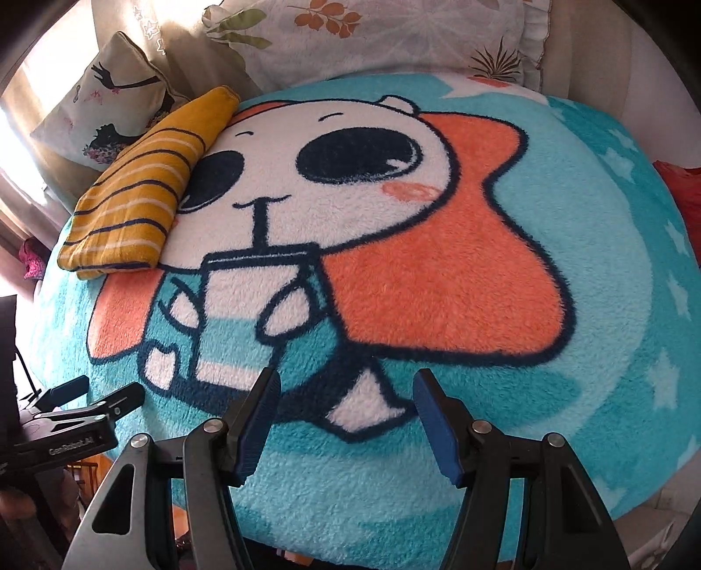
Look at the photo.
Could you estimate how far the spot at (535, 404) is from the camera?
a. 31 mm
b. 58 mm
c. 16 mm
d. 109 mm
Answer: d
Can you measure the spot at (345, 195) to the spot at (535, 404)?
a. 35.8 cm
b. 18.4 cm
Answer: b
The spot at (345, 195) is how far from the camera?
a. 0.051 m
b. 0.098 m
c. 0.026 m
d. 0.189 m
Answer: d
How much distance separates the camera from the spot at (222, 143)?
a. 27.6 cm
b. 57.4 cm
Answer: a
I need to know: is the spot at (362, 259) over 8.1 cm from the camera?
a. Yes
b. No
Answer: a
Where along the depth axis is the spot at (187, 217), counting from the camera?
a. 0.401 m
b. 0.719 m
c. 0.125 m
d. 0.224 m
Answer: d
